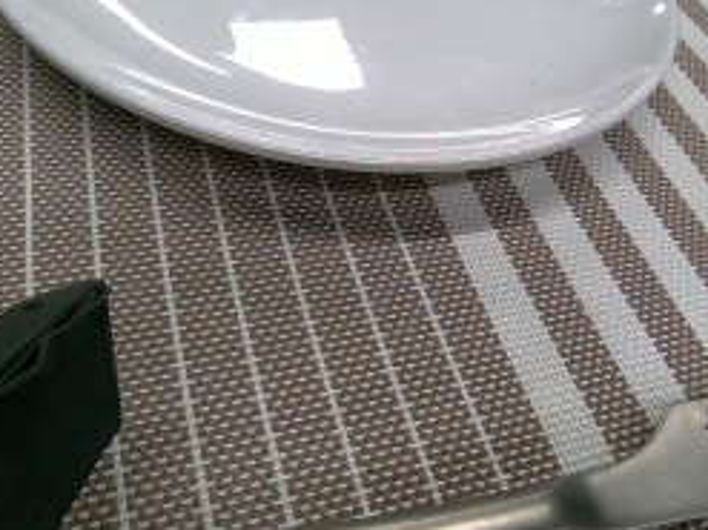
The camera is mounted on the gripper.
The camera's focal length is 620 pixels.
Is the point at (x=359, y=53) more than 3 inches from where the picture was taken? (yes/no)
Yes
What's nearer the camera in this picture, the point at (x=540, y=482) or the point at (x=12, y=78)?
point at (x=540, y=482)
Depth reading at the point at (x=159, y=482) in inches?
4.1
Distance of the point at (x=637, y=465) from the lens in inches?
4.4
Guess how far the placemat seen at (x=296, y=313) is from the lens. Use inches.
4.9
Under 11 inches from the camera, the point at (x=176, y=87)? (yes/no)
Yes
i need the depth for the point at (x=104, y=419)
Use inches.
3.3
